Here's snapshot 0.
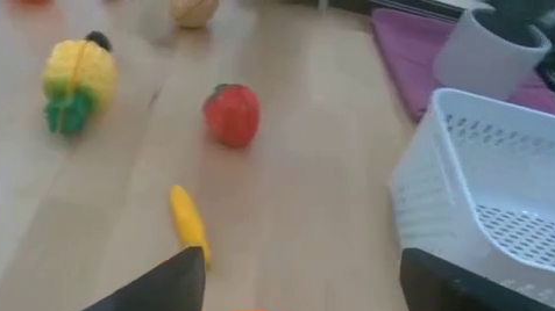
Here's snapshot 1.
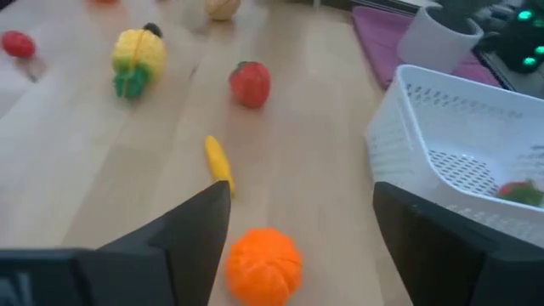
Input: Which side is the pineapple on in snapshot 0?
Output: left
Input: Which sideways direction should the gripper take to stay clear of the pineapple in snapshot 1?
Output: right
